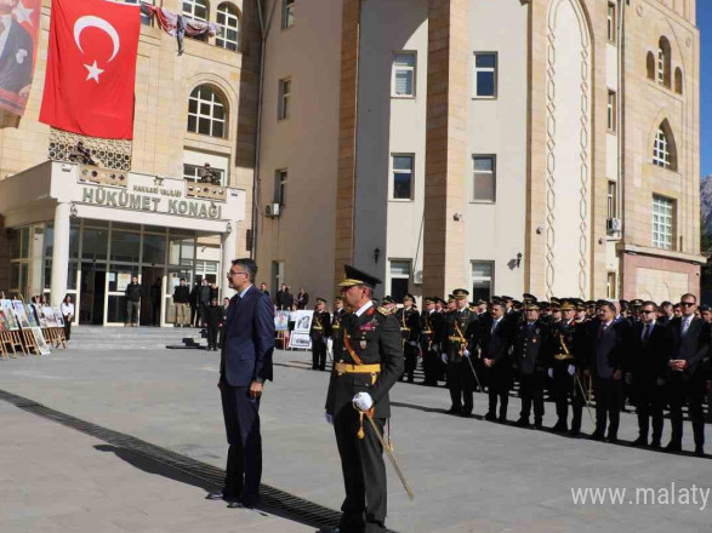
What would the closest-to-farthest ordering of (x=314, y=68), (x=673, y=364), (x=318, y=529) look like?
(x=318, y=529), (x=673, y=364), (x=314, y=68)

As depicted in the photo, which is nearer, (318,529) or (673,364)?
(318,529)

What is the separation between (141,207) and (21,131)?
5687 millimetres

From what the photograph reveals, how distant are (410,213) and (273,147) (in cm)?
858

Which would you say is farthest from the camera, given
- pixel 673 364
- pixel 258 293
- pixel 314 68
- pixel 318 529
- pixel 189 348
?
pixel 314 68

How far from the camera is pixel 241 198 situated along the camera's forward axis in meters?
28.2

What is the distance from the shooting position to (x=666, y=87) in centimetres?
3530

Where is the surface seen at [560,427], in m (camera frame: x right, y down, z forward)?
(2.93, 2.30, 10.69)

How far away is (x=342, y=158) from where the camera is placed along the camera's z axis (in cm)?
2719

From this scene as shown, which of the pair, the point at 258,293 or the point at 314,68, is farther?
the point at 314,68

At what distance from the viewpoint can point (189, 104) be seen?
3135cm

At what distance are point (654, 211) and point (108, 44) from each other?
24.6m

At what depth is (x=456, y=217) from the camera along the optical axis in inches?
981

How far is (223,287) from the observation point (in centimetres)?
2749

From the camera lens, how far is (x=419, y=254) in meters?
25.5

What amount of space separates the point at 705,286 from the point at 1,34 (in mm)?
58291

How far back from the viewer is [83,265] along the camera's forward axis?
26.8 meters

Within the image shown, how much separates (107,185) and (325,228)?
7.91 metres

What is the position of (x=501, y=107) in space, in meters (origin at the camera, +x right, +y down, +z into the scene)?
(5.08, -5.56, 26.06)

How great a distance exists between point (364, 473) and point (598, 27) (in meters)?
27.4

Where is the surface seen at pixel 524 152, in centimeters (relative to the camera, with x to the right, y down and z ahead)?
(586, -398, 2597)

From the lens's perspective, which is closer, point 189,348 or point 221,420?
point 221,420

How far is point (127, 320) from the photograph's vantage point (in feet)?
91.3
